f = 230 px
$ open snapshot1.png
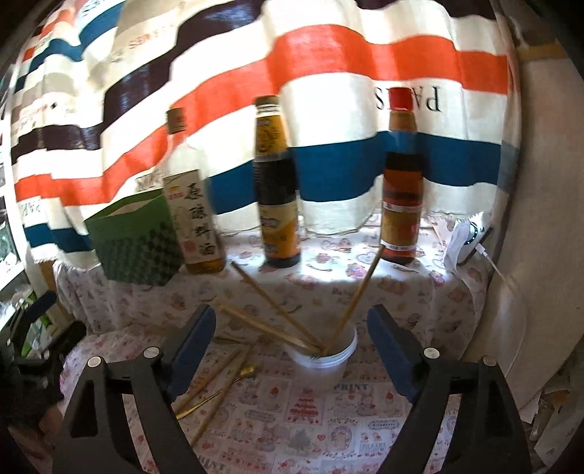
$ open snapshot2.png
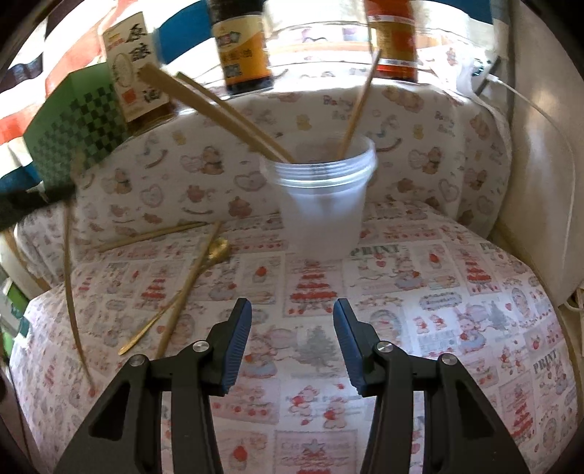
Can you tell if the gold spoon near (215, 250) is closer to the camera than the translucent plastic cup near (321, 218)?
no
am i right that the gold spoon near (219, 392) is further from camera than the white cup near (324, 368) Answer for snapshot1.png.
yes
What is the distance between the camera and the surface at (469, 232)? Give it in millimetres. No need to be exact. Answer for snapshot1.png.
Looks like 270 millimetres.
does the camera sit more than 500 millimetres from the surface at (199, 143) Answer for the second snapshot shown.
no
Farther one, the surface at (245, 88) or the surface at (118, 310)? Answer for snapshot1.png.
My answer is the surface at (118, 310).
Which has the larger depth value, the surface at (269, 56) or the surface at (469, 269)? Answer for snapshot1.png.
The surface at (469, 269) is more distant.
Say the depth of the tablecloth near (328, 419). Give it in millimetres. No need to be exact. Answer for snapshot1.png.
About 238 millimetres.
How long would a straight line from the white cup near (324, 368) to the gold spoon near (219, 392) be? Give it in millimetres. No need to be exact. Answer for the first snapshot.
approx 178 millimetres
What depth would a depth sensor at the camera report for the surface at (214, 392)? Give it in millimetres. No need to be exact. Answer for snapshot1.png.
It's about 285 millimetres away.
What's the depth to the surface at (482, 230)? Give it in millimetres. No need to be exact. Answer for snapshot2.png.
264 millimetres from the camera.
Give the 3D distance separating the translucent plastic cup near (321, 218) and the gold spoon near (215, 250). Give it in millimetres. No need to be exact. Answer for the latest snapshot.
Just about 124 millimetres.
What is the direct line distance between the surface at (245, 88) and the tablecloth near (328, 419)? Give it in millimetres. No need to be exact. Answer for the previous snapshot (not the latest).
About 468 millimetres, straight-line.
